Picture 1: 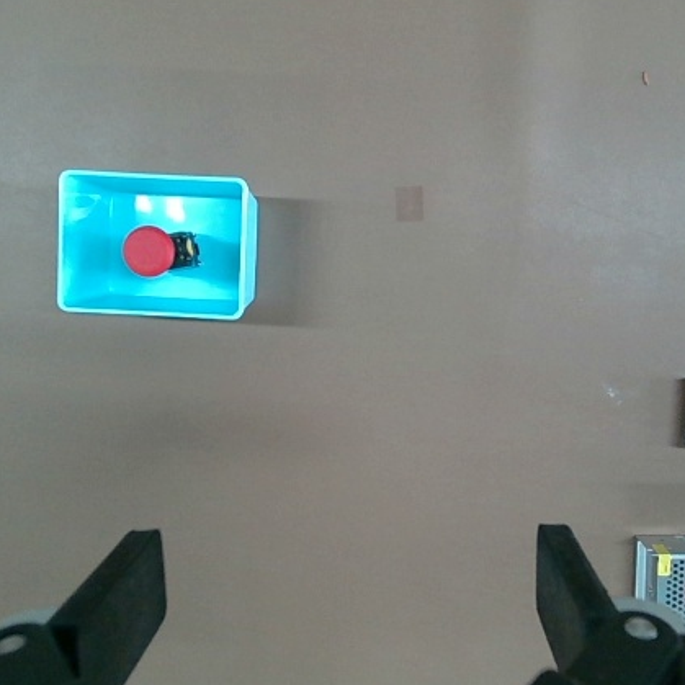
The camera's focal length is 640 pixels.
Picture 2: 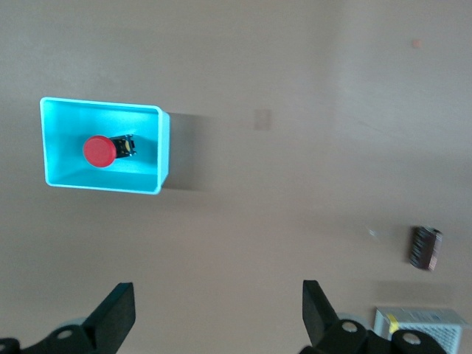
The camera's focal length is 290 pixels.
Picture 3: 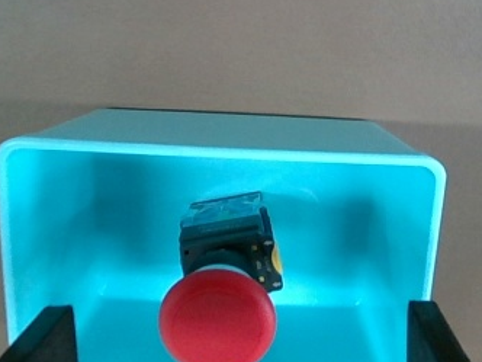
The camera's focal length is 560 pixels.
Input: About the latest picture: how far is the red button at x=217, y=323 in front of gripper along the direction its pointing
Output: 0.6 inches
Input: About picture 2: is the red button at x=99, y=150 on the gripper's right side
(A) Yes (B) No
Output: (B) No
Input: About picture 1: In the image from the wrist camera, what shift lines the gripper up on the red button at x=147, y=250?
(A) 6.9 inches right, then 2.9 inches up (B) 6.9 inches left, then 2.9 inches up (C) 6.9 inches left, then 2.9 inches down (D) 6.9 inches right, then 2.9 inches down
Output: (B) 6.9 inches left, then 2.9 inches up
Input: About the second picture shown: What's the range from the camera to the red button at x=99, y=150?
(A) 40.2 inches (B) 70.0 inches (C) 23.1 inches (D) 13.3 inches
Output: (D) 13.3 inches
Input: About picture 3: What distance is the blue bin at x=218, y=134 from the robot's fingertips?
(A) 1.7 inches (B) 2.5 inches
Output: (B) 2.5 inches
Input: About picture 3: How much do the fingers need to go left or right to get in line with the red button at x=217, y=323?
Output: 0.4 inches left
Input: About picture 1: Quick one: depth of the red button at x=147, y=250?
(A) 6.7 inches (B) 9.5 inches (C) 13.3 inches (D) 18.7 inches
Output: (D) 18.7 inches
